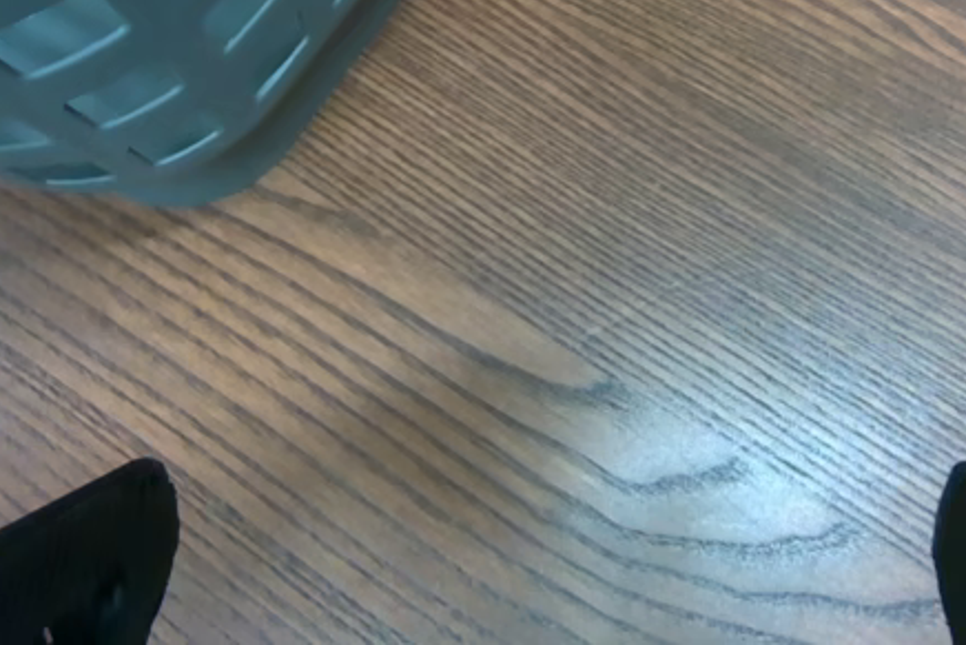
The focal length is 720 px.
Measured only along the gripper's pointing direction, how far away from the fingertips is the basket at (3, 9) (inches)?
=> Roughly 1.4 inches
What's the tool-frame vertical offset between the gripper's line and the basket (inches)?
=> 2.3 inches up
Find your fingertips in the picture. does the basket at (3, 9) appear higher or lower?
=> Higher
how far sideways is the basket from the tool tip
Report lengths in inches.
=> 3.1 inches left
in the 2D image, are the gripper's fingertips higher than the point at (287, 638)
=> Yes
